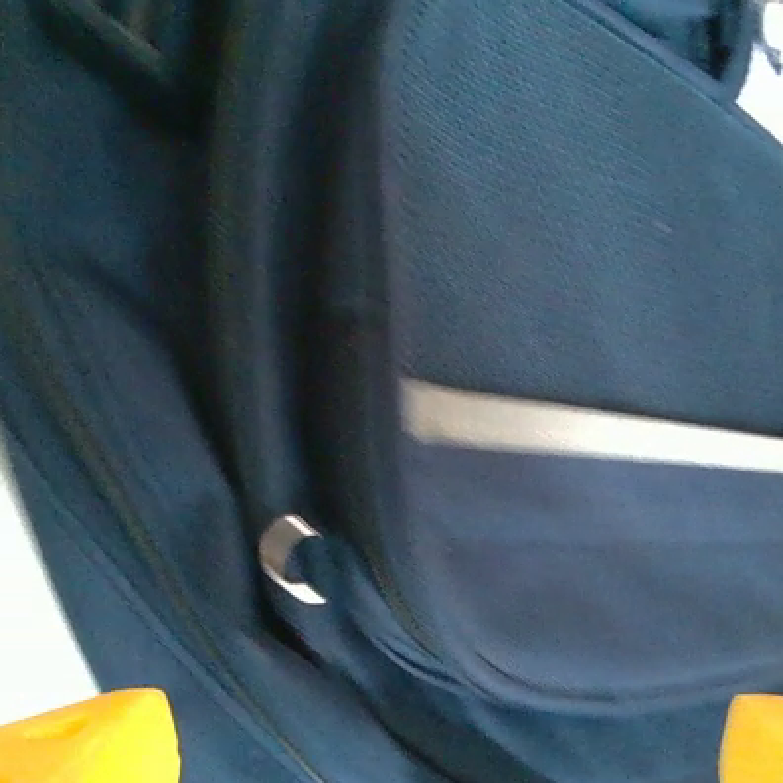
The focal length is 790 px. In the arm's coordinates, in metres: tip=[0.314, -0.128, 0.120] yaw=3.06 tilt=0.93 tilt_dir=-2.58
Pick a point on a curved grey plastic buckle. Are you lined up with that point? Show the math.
Curved grey plastic buckle: at (287, 532)
Going straight down, the gripper lands at: (116, 627)
Offset right in the image ≈ 0.017 m
Offset up in the image ≈ 0.019 m
Image right, in the arm's axes = (cos(yaw), sin(yaw)) = (cos(3.06), sin(3.06)) = (-0.997, 0.082)
Image up, in the arm's axes = (-sin(yaw), cos(yaw)) = (-0.082, -0.997)
Move = offset right × image right + offset up × image up = 0.017 × (-0.997, 0.082) + 0.019 × (-0.082, -0.997) = (-0.019, -0.018) m
New position = tip + move = (0.314, -0.128) + (-0.019, -0.018) = (0.295, -0.146) m
Distance to move = √((-0.019)² + (-0.018)²) = 0.026 m
Lined up (within 0.02 m)? 0.026 ≥ 0.02, so no
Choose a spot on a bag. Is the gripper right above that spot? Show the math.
Bag: at (410, 329)
Going straight down, the gripper lands at: (116, 627)
Offset right in the image ≈ 0.029 m
Offset up in the image ≈ 0.058 m
Image right, in the arm's axes = (cos(yaw), sin(yaw)) = (cos(3.06), sin(3.06)) = (-0.997, 0.082)
Image up, in the arm's axes = (-sin(yaw), cos(yaw)) = (-0.082, -0.997)
Move = offset right × image right + offset up × image up = 0.029 × (-0.997, 0.082) + 0.058 × (-0.082, -0.997) = (-0.034, -0.055) m
New position = tip + move = (0.314, -0.128) + (-0.034, -0.055) = (0.280, -0.183) m
Distance to move = √((-0.034)² + (-0.055)²) = 0.065 m
Lined up (within 0.02 m)? 0.065 ≥ 0.02, so no
